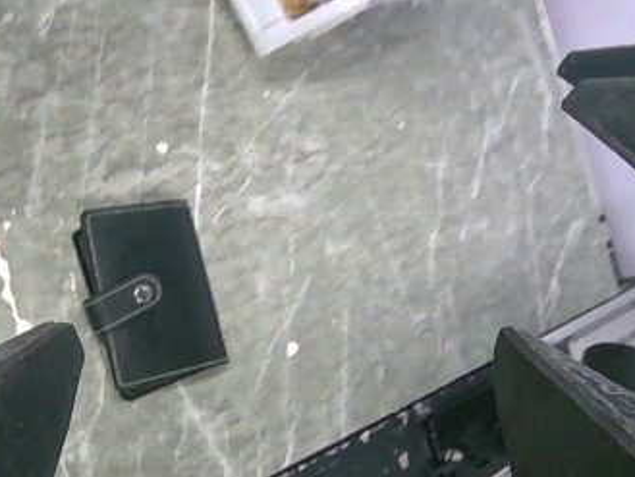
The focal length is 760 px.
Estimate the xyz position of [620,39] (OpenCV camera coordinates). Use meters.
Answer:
(0.318, -0.208, 0.795)

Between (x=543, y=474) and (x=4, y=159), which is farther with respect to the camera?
(x=4, y=159)

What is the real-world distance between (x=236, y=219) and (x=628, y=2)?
0.517 meters

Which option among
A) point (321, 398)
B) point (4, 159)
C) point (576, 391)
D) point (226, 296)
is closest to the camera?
point (576, 391)

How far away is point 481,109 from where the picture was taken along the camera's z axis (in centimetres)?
69.7

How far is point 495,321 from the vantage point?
0.657m

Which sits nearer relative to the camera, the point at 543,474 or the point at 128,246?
the point at 543,474

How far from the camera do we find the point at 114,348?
0.420m

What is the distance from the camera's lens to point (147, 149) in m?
0.476

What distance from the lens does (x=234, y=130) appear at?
520mm

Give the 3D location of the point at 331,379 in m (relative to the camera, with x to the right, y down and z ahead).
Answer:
(0.010, 0.100, 0.535)

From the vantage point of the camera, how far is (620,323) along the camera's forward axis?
0.780 metres

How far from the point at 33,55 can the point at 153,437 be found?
0.235 metres

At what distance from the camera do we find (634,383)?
52.5 cm

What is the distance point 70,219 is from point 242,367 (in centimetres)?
14.4

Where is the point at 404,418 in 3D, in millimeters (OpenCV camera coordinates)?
(66, 136, 571)

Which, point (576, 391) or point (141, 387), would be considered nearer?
point (576, 391)

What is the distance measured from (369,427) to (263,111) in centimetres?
24.1

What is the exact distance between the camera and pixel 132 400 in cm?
44.1

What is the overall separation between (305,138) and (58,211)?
197 mm

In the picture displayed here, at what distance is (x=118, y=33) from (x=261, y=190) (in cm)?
13.8

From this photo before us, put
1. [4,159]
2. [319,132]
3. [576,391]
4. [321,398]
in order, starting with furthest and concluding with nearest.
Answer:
1. [319,132]
2. [321,398]
3. [4,159]
4. [576,391]

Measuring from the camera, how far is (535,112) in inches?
29.52
